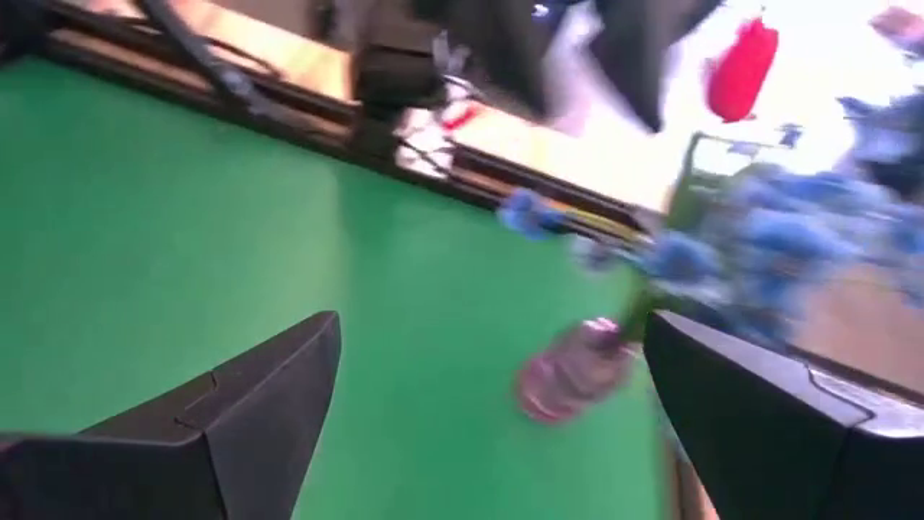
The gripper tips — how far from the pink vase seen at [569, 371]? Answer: 28.5 cm
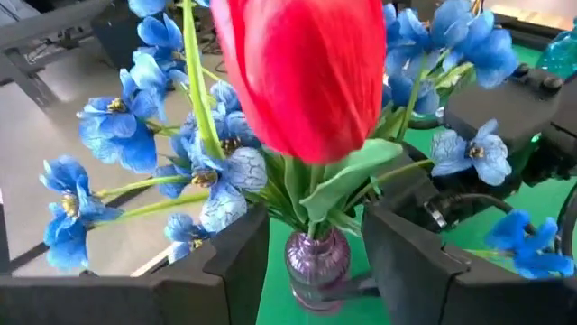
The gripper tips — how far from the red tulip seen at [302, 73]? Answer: 6.7 cm
